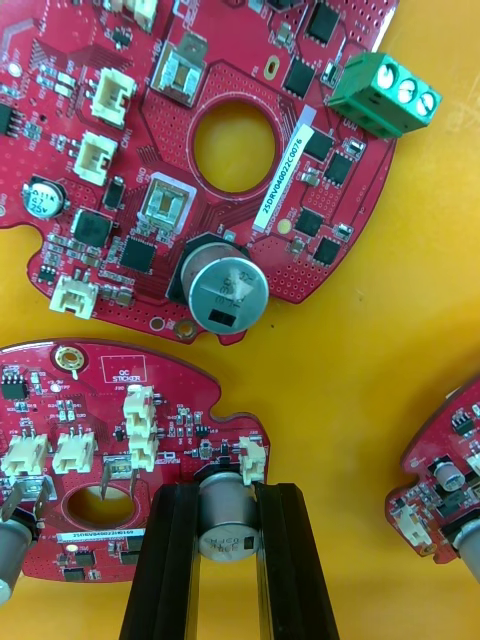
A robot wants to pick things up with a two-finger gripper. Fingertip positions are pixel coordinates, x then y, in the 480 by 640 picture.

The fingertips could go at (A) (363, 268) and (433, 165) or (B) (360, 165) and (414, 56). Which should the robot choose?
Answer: B

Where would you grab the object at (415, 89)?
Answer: [[334, 173], [413, 27]]

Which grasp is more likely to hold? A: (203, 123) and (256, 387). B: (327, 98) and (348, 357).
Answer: A

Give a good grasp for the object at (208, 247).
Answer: [[146, 329], [288, 227]]

